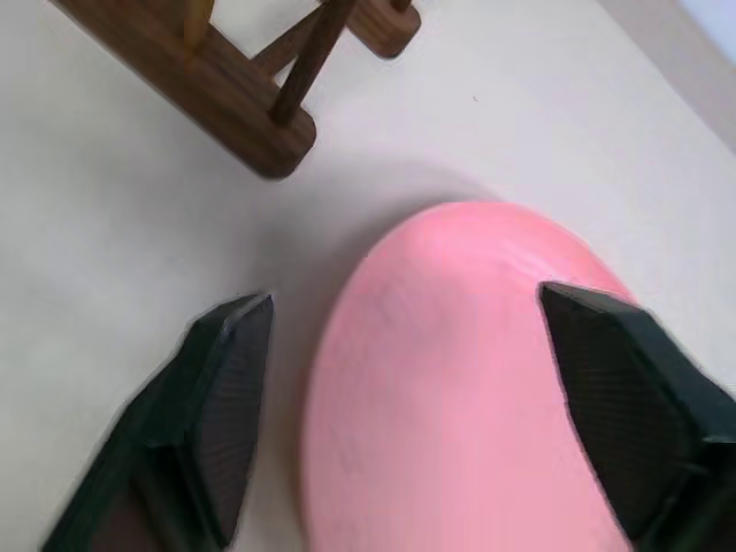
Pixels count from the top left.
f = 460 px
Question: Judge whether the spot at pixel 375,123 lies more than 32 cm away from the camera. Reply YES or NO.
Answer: NO

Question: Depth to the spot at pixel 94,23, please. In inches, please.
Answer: Roughly 6.0 in from the viewpoint.

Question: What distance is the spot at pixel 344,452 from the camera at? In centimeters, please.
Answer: Roughly 13.3 cm.

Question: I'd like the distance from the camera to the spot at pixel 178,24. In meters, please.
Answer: Around 0.160 m.

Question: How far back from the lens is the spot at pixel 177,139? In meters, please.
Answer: Roughly 0.156 m.

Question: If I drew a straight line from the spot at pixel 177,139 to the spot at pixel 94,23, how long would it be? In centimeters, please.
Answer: Somewhere around 4.7 cm.

